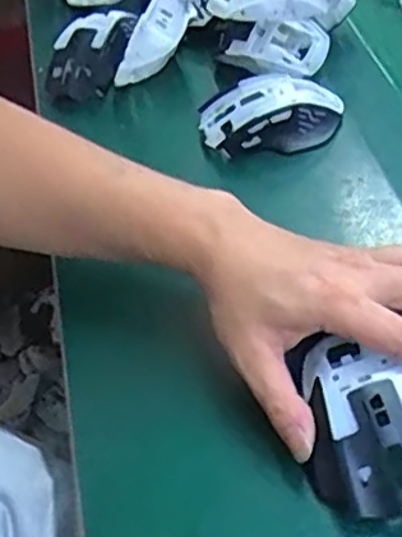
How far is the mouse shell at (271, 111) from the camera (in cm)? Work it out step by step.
Edges: (199, 120), (344, 109)
Real size ≈ 11.8 cm
Apparent size = √((344 − 199)² + (120 − 109)²) = 145 px
Focal length ≈ 710 px
Depth = focal length × real size ÷ apparent size = 710 × 11.8 ÷ 145 = 57.8 cm
